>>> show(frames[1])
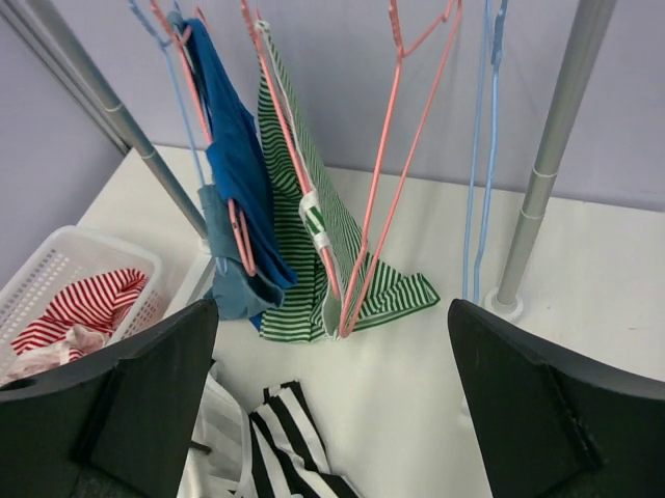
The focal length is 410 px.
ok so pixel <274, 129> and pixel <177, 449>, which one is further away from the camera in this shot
Pixel <274, 129>.

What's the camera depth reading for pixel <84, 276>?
0.781 m.

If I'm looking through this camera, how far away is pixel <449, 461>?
0.534 m.

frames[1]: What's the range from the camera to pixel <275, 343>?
0.660 m.

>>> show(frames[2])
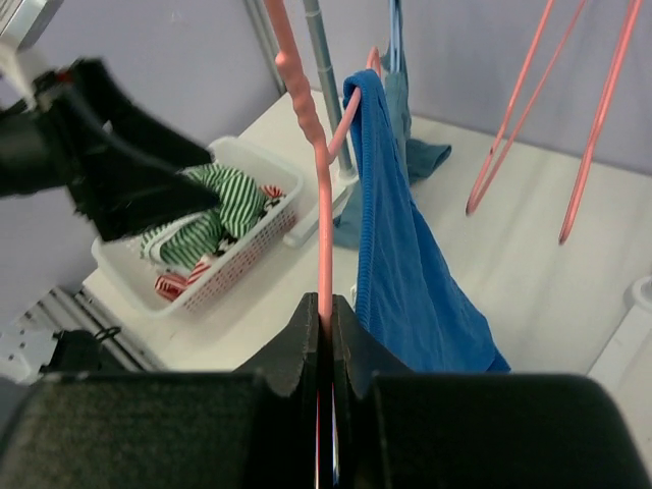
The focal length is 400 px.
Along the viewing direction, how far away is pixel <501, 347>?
0.553 m.

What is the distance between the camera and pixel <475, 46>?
0.674 m.

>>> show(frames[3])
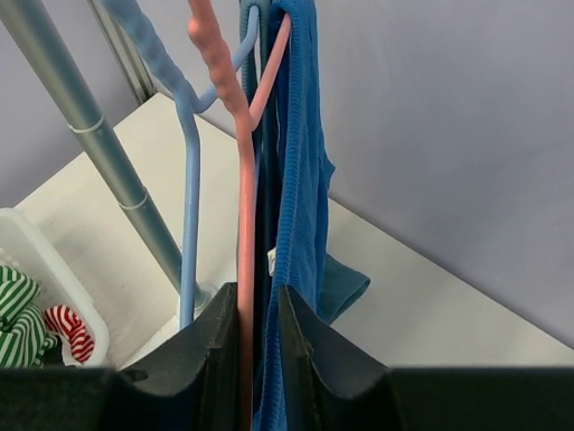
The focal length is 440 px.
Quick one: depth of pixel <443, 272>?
0.546 m.

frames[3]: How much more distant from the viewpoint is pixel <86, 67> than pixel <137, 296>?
0.127 m.

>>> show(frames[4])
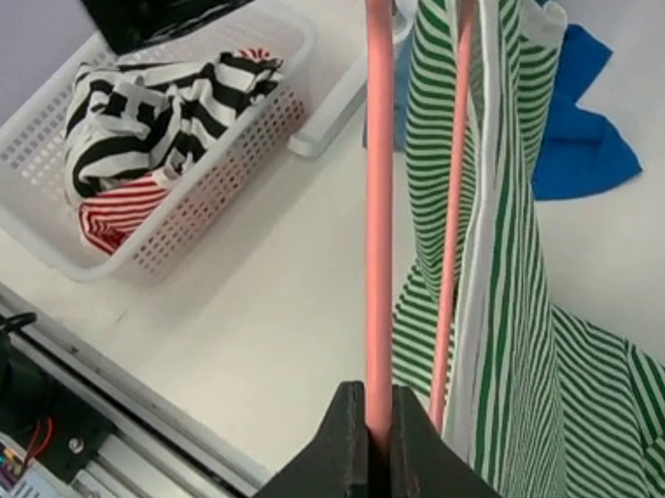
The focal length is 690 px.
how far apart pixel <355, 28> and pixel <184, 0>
0.660 m.

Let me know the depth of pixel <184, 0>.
0.211 m.

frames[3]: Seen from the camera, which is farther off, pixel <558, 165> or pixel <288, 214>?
Pixel <558, 165>.

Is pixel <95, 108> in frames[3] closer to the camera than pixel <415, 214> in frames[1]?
Yes.

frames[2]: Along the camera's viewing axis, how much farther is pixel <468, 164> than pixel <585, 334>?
0.225 m.

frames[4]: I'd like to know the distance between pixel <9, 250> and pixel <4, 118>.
0.188 m.

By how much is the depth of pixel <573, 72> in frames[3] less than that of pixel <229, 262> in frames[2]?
0.361 m.

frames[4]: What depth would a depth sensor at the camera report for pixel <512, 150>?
0.190 m.

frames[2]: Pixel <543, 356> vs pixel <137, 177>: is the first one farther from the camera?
Yes.

